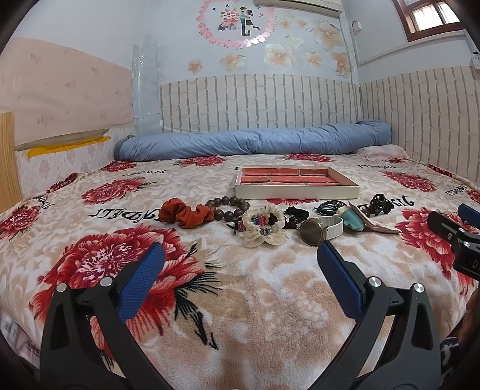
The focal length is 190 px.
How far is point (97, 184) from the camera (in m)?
0.654
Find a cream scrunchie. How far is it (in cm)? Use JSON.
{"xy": [254, 237], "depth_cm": 25.8}
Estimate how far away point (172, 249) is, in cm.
25.1
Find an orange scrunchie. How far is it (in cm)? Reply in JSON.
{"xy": [174, 210], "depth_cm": 30.5}
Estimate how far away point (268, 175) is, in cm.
63.6
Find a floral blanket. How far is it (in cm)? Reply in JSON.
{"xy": [229, 316], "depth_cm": 14.4}
